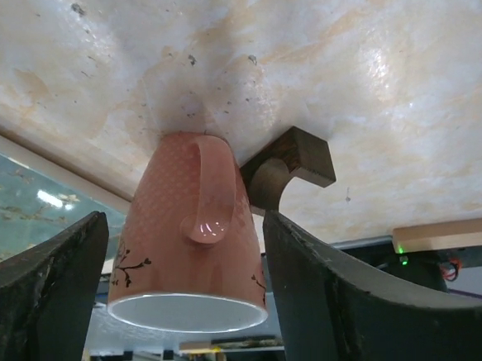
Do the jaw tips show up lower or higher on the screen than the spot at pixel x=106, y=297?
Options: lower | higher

higher

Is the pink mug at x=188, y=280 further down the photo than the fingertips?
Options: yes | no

yes

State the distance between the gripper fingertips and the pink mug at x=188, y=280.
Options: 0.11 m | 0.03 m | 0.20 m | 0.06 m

0.03 m

